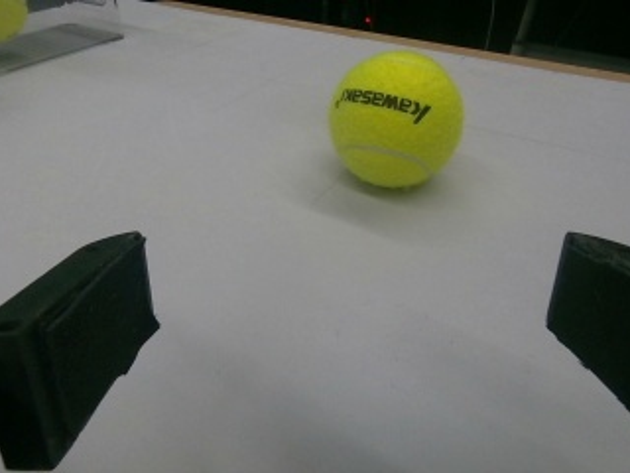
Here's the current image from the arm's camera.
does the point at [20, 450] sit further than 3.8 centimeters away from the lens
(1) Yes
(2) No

(1)

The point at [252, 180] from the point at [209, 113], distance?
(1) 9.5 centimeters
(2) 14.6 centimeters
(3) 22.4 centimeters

(1)

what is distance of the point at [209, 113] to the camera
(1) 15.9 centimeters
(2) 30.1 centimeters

(2)

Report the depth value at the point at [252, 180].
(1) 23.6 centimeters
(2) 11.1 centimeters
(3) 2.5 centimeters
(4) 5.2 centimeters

(1)

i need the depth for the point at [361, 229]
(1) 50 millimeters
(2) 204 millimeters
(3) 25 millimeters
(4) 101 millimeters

(2)

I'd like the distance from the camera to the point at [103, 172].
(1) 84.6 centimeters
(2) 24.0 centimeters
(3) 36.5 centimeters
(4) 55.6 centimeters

(2)

